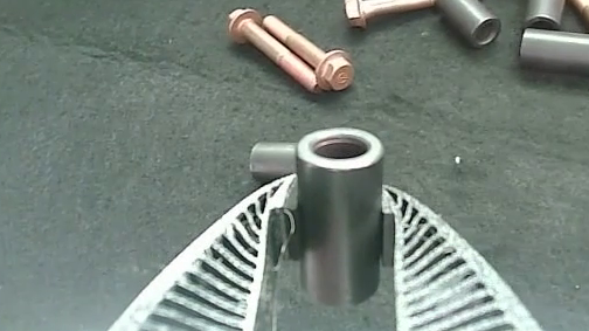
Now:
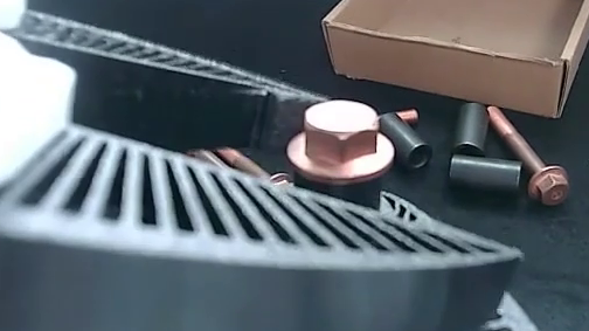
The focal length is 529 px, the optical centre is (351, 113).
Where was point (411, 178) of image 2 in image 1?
[476, 54]
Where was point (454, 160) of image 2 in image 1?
[525, 35]
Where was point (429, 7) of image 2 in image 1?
out of view
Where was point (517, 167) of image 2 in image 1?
out of view
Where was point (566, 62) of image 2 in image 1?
out of view
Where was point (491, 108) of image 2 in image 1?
out of view
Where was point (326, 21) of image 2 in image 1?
out of view
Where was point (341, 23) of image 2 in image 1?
out of view
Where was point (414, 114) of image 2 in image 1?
out of view
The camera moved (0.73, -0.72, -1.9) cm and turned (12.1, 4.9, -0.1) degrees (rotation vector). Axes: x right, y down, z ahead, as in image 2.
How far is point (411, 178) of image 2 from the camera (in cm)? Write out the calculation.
In image 1: (476, 54)
Lens distortion: small
Corrected for the turn = (476, 54) rotated by (-12.1, -4.9, 0.1) degrees = (429, 166)
Parallax in x = 429 − 411 = 18 px
Pixels from centre = 429 − 351 = 78 px
Depth = (focal length × move right − pixels from centre × move ahead) ÷ parallax = (529 × 0.73 − 78 × (-1.9)) ÷ 18 = (386.17 − (-148.2)) ÷ 18 = 534.37 ÷ 18 = 29.7 cm
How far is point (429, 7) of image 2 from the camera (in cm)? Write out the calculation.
In image 1: out of view, so can't triangulate
Depth by eye ≈ 43.5 cm
